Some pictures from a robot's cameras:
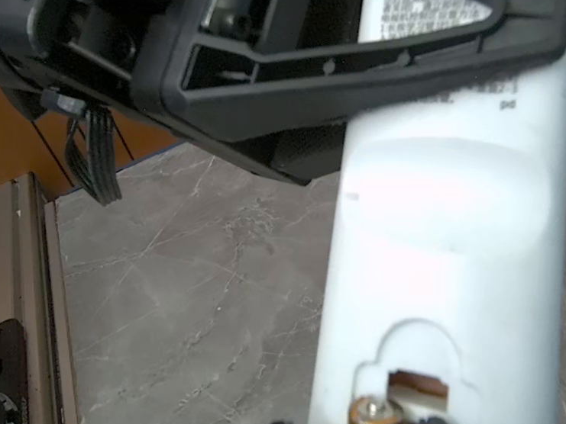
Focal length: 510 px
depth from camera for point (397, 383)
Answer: 0.102 metres
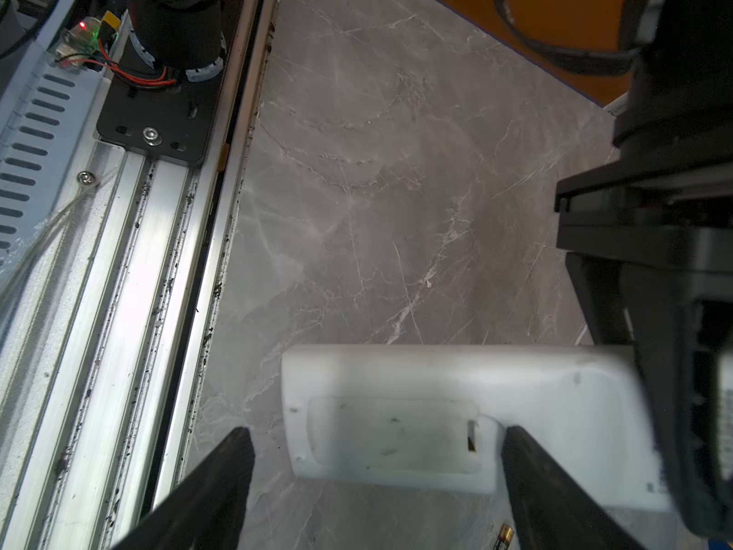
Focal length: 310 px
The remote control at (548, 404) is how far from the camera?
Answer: 0.096 metres
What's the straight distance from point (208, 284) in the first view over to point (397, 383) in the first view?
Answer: 0.371 metres
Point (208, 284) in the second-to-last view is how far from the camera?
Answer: 0.463 metres
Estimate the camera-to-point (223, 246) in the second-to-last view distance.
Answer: 0.488 metres
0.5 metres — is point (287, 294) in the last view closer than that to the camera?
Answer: yes
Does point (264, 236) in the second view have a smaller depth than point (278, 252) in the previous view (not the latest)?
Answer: yes
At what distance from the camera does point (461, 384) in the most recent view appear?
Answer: 0.099 metres
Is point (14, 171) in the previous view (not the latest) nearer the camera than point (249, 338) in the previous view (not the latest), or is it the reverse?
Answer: point (249, 338) in the previous view (not the latest)
